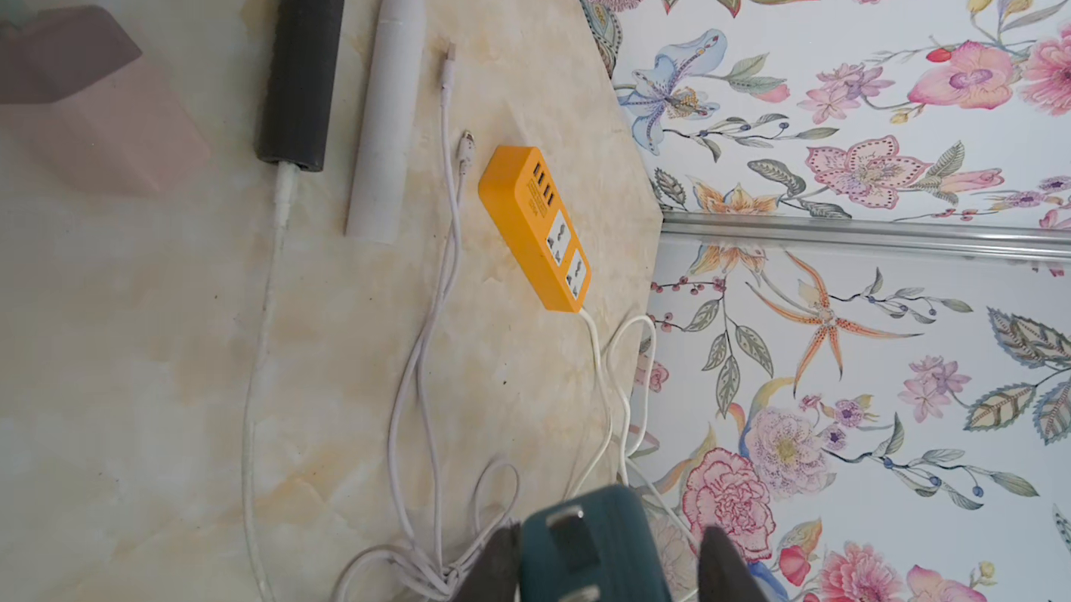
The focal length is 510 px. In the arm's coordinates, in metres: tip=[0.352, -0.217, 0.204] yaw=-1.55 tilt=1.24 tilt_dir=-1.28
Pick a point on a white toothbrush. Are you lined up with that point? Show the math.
White toothbrush: at (373, 220)
Going straight down, the gripper lands at: (30, 399)
Gap right in the picture: about 0.124 m
Gap up in the picture: about 0.038 m
Picture right, in the arm's axes = (cos(yaw), sin(yaw)) = (cos(-1.55), sin(-1.55)) = (0.021, -1.000)
Picture up, in the arm's axes = (-sin(yaw), cos(yaw)) = (1.000, 0.021)
Move = gap right * picture right + gap up * picture up = 0.124 * (0.021, -1.000) + 0.038 * (1.000, 0.021) = (0.041, -0.123) m
New position = tip + move = (0.352, -0.217) + (0.041, -0.123) = (0.393, -0.340) m
Length of the move = sqrt(0.041^2 + (-0.123)^2) = 0.130 m
Lined up (within 0.02 m)? 0.130 >= 0.02, so no
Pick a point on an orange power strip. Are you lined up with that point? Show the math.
Orange power strip: at (514, 189)
Going straight down, the gripper lands at: (30, 399)
Gap right in the picture: about 0.240 m
Gap up in the picture: about 0.045 m
Picture right, in the arm's axes = (cos(yaw), sin(yaw)) = (cos(-1.55), sin(-1.55)) = (0.021, -1.000)
Picture up, in the arm's axes = (-sin(yaw), cos(yaw)) = (1.000, 0.021)
Move = gap right * picture right + gap up * picture up = 0.240 * (0.021, -1.000) + 0.045 * (1.000, 0.021) = (0.050, -0.239) m
New position = tip + move = (0.352, -0.217) + (0.050, -0.239) = (0.402, -0.456) m
Length of the move = sqrt(0.050^2 + (-0.239)^2) = 0.244 m
Lined up (within 0.02 m)? 0.244 >= 0.02, so no
